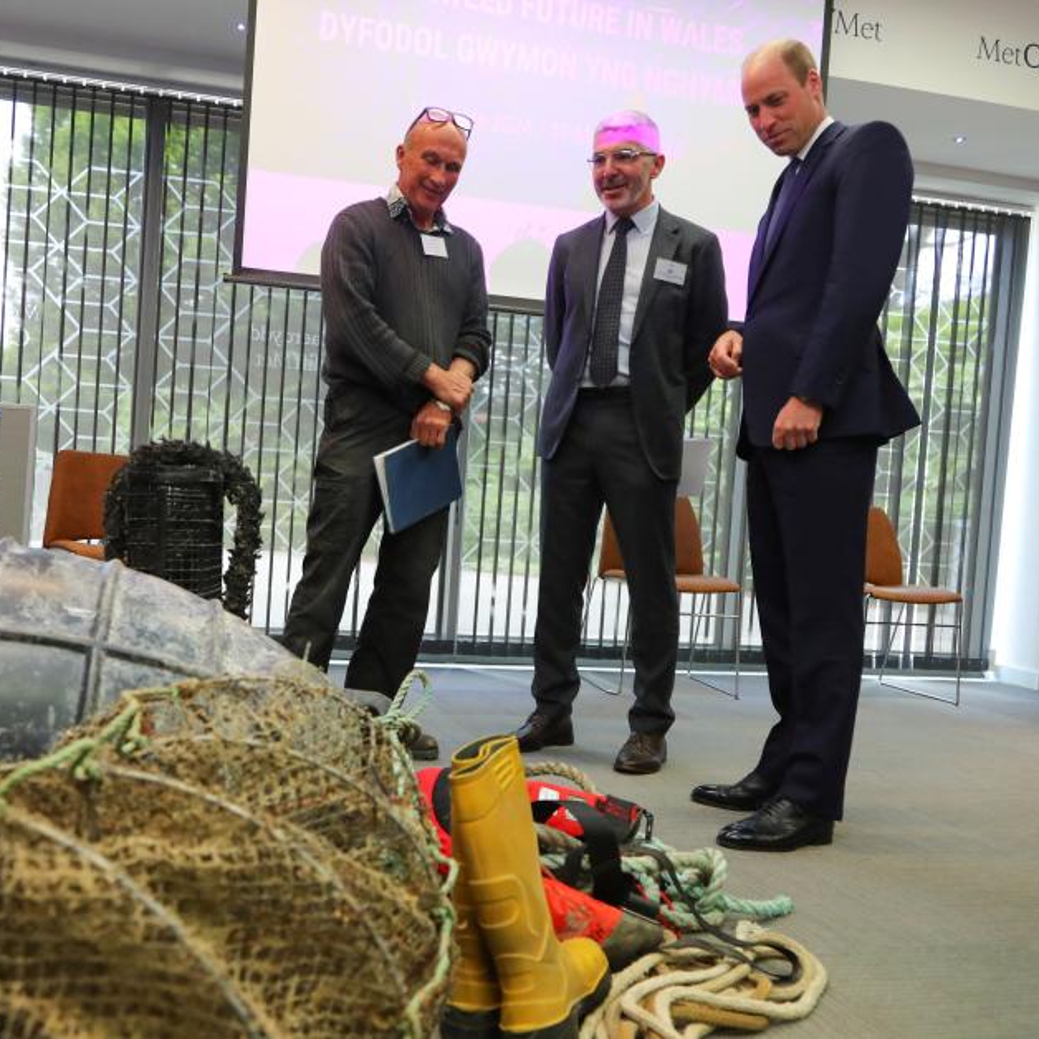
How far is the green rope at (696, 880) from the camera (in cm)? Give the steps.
Edge pixels: (635, 881), (792, 900)
Physical size: about 25.9 cm
Size in the image = sqrt((792 - 635)^2 + (900 - 881)^2) = 158 px
Focal length: about 1080 px
Distance from the camera = focal length * physical size / size in the image = 1080 * 25.9 / 158 = 177.0 cm
